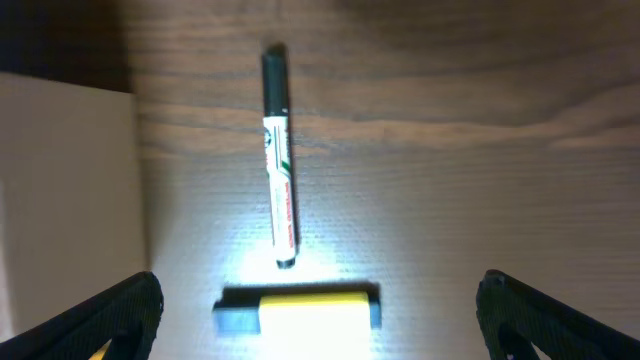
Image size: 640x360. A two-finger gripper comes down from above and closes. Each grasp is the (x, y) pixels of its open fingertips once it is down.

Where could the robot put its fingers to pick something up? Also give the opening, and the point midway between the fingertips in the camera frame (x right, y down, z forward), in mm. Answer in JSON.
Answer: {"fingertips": [[254, 168], [308, 166]], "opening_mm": 37, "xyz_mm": [-24, -7, 215]}

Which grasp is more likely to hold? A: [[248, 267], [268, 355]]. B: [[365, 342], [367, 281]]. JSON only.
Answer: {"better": "A", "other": "off_balance"}

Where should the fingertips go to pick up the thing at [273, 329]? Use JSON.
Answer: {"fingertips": [[294, 281], [299, 340]]}

